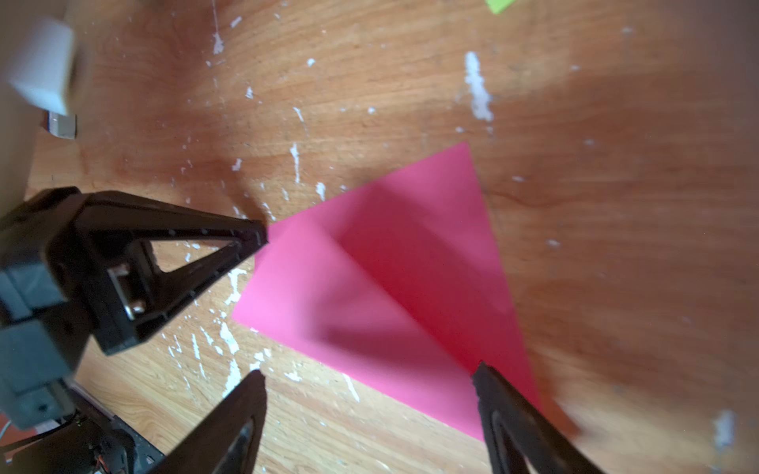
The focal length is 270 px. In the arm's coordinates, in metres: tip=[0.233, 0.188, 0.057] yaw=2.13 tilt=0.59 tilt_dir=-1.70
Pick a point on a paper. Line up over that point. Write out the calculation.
Paper: at (378, 288)
Where the gripper would land: (414, 331)
Gap right in the image ≈ -0.021 m
Gap up in the image ≈ 0.018 m
Image right, in the arm's axes = (cos(yaw), sin(yaw)) = (cos(2.13), sin(2.13)) = (-0.531, 0.848)
Image up, in the arm's axes = (-sin(yaw), cos(yaw)) = (-0.848, -0.531)
Move = gap right × image right + gap up × image up = -0.021 × (-0.531, 0.848) + 0.018 × (-0.848, -0.531) = (-0.004, -0.027) m
New position = tip + move = (0.233, 0.188) + (-0.004, -0.027) = (0.229, 0.161) m
Length of the move = √((-0.004)² + (-0.027)²) = 0.027 m
Lined up before the move (within 0.02 m)? 0.027 ≥ 0.02, so no
